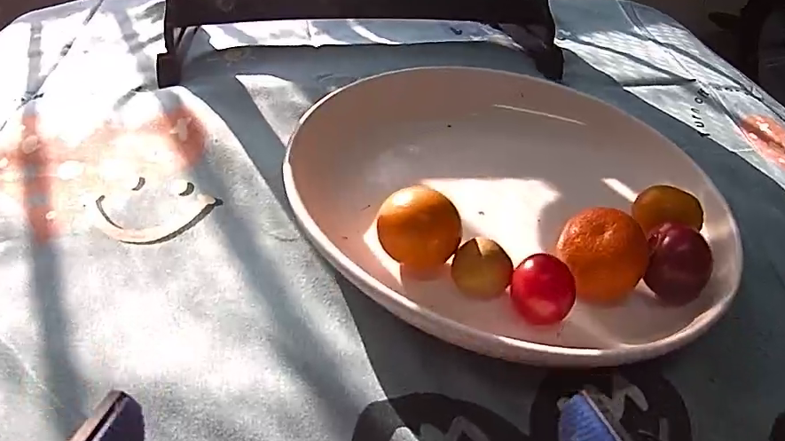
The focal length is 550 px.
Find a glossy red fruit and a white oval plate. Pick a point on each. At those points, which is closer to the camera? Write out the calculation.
Glossy red fruit: pixel (544, 286), depth ≈ 22.3 cm
White oval plate: pixel (524, 153), depth ≈ 34.2 cm
Depths: 22.3 < 34.2
Closer: glossy red fruit
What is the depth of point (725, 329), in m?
0.23
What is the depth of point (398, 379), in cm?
21.7
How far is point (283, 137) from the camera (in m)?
0.35
